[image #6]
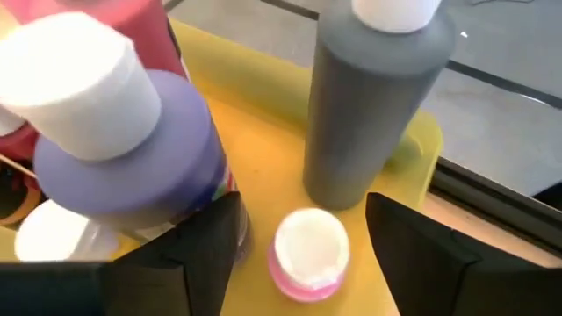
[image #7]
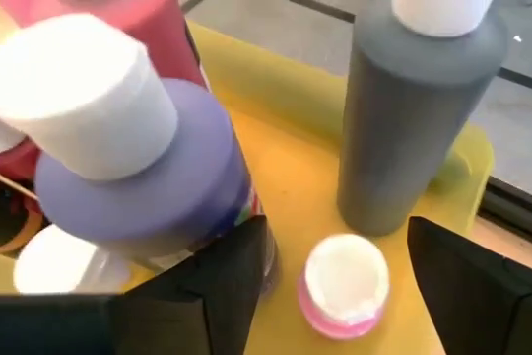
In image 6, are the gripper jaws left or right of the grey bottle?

left

